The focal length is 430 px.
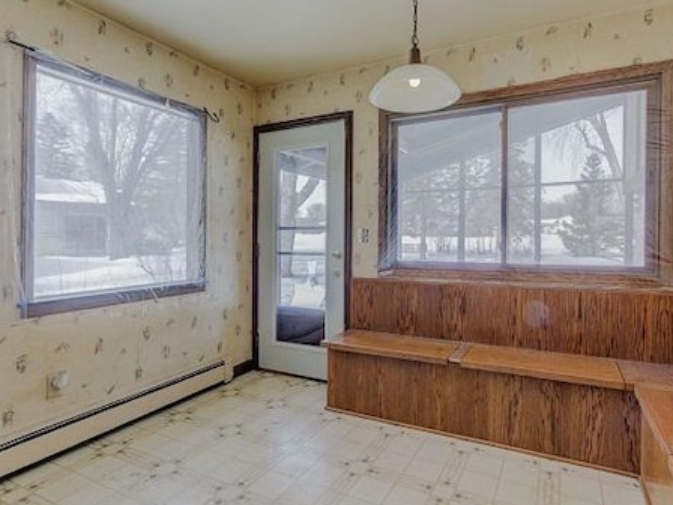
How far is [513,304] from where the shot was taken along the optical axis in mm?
2678

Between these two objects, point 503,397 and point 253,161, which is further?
point 253,161

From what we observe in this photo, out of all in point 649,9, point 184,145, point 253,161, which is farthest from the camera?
point 253,161

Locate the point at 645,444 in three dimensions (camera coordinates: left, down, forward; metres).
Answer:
(-1.45, 0.89, 2.01)

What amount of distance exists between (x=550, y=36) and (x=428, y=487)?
2.64 meters

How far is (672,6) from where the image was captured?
7.14ft

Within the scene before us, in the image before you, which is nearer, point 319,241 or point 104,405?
point 104,405

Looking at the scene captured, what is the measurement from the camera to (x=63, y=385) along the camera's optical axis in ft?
8.12

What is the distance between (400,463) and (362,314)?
3.78 ft

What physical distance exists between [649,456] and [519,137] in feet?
6.04

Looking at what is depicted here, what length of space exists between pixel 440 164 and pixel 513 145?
498mm

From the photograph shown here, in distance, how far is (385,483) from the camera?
7.02 feet

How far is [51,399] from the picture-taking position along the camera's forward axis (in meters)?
2.44

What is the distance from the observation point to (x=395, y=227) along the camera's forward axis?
3.17m

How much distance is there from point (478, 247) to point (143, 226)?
2205 mm

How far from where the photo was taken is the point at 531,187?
2.66m

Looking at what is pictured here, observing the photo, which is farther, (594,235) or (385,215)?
(385,215)

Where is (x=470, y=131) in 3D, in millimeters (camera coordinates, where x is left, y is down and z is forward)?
(-934, -839, 2861)

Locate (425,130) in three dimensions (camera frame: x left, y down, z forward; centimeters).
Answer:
(-65, -89, 302)

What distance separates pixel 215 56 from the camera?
3089mm

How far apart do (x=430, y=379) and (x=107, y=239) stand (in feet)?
6.90

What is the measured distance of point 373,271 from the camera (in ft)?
10.7

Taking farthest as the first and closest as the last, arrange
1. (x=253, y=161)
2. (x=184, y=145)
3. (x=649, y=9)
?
(x=253, y=161) → (x=184, y=145) → (x=649, y=9)
